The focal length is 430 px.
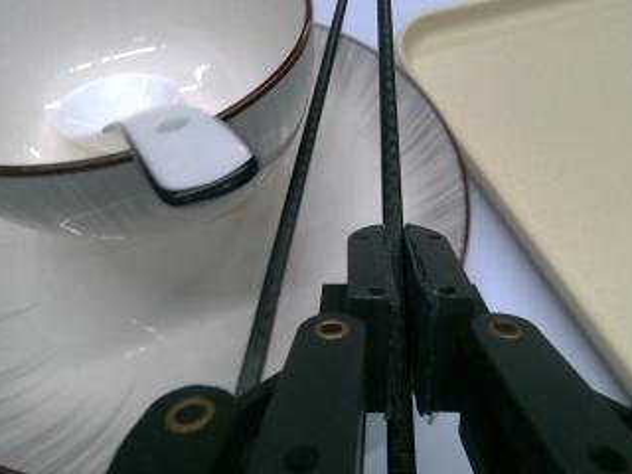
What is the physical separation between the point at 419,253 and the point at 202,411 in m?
0.052

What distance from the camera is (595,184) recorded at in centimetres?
17.5

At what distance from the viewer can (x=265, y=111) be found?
107mm

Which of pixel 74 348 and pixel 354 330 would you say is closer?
pixel 354 330

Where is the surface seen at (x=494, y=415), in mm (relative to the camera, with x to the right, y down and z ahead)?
(27, 27, 62)

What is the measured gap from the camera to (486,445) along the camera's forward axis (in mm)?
65

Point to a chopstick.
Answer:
[386, 119]

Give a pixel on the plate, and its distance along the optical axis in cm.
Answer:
[366,186], 16.9 cm

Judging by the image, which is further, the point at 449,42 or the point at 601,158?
the point at 449,42

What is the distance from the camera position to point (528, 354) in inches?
2.44

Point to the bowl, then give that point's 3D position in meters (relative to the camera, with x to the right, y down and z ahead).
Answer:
(109, 178), at (-0.044, -0.012, 0.095)

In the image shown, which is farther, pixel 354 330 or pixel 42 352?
pixel 42 352

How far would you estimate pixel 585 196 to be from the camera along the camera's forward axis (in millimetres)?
172

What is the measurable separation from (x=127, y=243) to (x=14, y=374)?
0.168 feet

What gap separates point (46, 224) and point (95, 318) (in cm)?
4.7

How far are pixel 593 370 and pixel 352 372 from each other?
0.121 metres

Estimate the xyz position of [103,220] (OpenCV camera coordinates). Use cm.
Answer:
(-5.2, -0.4, 10.9)

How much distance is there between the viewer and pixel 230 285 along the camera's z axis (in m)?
0.151

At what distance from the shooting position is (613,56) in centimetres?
21.8

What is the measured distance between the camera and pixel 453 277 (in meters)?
0.080

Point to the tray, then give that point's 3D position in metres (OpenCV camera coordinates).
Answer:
[623,178], at (0.134, -0.026, 0.176)
